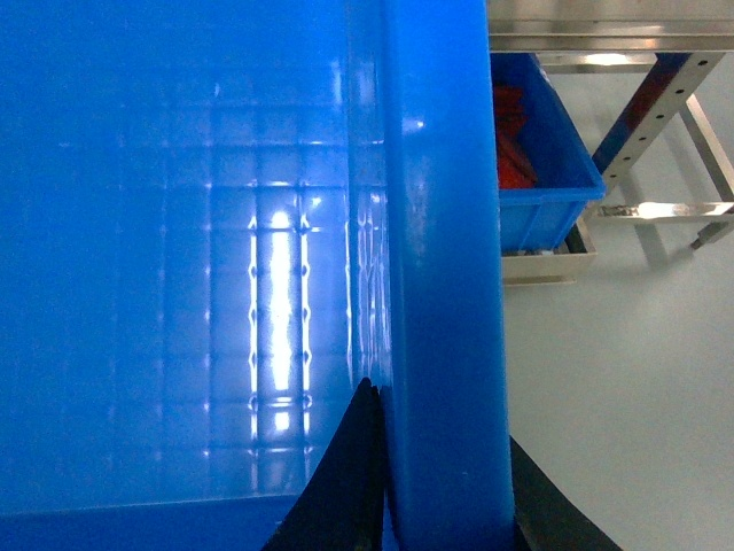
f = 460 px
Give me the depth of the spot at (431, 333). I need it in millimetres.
Somewhere near 66 mm.
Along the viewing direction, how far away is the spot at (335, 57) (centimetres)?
Approximately 24.1 cm.
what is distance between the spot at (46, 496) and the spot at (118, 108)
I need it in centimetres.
It's about 18.7 cm.
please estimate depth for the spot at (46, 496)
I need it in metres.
0.202 m, roughly.
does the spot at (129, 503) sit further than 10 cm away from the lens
Yes
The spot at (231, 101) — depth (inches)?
Roughly 9.4 in from the viewpoint.
